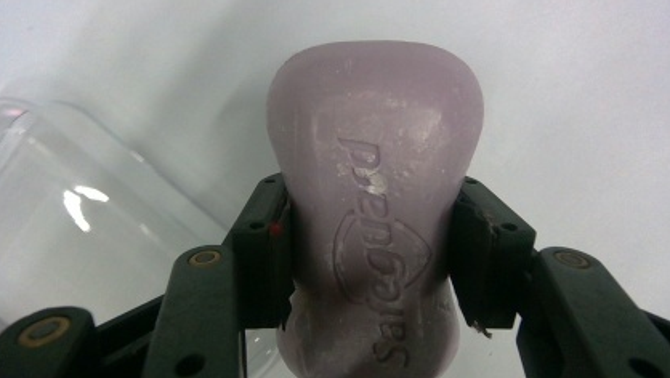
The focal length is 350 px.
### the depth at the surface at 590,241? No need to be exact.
Approximately 139 mm.

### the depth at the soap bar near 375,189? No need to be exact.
Approximately 75 mm.

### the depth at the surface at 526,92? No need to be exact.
Approximately 129 mm.

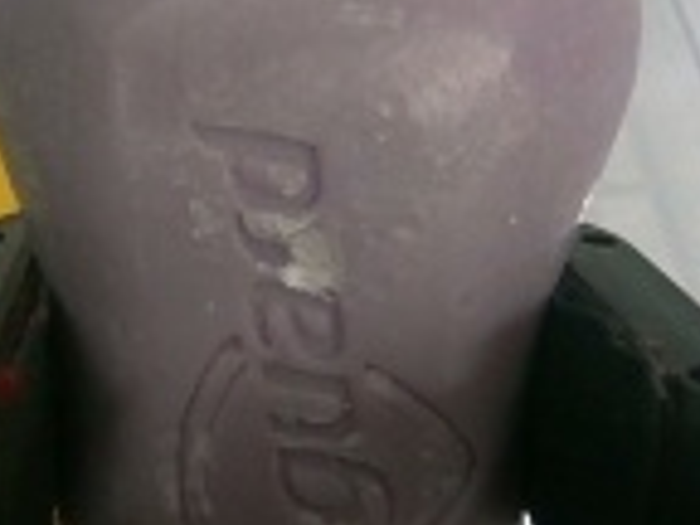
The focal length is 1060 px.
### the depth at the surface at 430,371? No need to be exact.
Approximately 77 mm.

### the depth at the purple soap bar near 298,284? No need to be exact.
Approximately 74 mm.

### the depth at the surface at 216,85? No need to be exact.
Approximately 70 mm.

